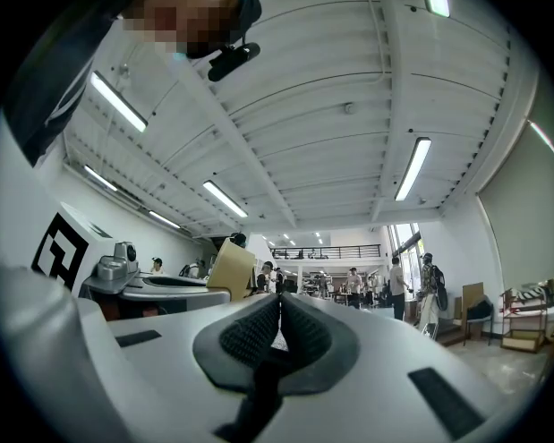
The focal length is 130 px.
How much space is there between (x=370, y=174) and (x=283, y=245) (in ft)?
14.13

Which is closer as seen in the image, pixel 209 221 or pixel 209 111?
pixel 209 111

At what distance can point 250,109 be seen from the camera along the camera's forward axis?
4.741 feet

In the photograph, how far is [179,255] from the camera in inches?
192.18

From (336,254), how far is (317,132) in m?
4.95

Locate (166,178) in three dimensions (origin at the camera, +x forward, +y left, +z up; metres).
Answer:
(2.619, 2.626, 1.022)

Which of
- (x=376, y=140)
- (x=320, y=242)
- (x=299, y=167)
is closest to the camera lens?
(x=376, y=140)

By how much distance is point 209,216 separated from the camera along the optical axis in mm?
4247

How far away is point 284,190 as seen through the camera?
2.83 m

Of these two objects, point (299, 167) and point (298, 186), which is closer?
point (299, 167)

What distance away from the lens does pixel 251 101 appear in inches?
53.21

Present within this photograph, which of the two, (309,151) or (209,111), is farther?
(309,151)

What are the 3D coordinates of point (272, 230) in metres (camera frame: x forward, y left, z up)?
(4.112, 0.137, -0.273)

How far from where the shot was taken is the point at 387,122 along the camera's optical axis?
1.25m

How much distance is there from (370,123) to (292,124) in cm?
106.6

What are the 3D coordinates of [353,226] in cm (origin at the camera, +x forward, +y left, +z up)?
(333.7, -203.9, -14.1)

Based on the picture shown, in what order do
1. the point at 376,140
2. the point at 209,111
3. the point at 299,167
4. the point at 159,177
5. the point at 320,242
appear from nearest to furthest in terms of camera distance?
the point at 209,111, the point at 376,140, the point at 299,167, the point at 159,177, the point at 320,242

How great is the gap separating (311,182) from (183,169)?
2.67 m

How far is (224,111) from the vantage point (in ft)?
4.72

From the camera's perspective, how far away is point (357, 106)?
1.20 meters

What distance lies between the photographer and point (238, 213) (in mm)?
3174

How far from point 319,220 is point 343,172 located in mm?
1766

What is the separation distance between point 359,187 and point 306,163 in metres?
1.23
